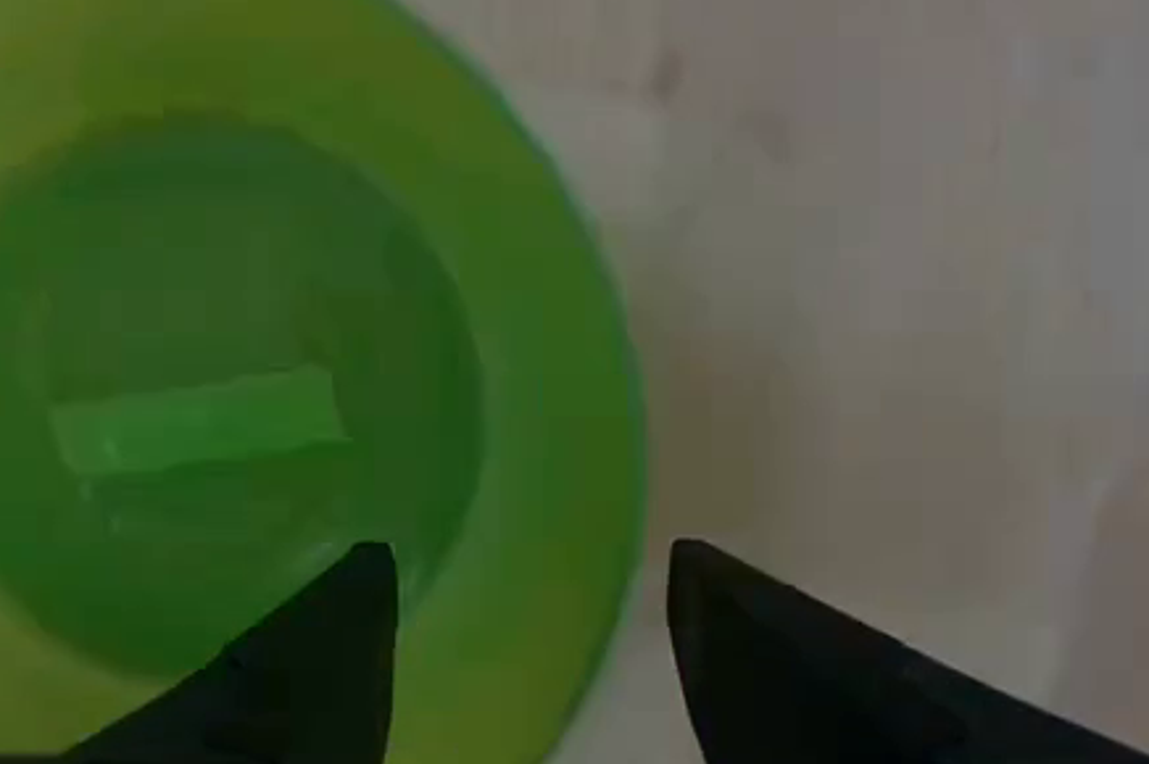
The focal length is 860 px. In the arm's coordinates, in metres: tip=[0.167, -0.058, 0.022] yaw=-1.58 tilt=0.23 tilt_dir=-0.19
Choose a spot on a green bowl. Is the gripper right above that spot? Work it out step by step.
Green bowl: pixel (117, 299)
Going straight down, the gripper lands at: (515, 519)
Offset right in the picture ≈ -0.065 m
Offset up in the picture ≈ 0.038 m
Picture right, in the arm's axes = (cos(yaw), sin(yaw)) = (cos(-1.58), sin(-1.58)) = (-0.009, -1.000)
Picture up, in the arm's axes = (-sin(yaw), cos(yaw)) = (1.000, -0.009)
Move = offset right * picture right + offset up * picture up = -0.065 * (-0.009, -1.000) + 0.038 * (1.000, -0.009) = (0.039, 0.065) m
New position = tip + move = (0.167, -0.058) + (0.039, 0.065) = (0.206, 0.007) m
Distance to move = sqrt(0.039^2 + 0.065^2) = 0.076 m
Lined up (within 0.02 m)? 0.076 >= 0.02, so no
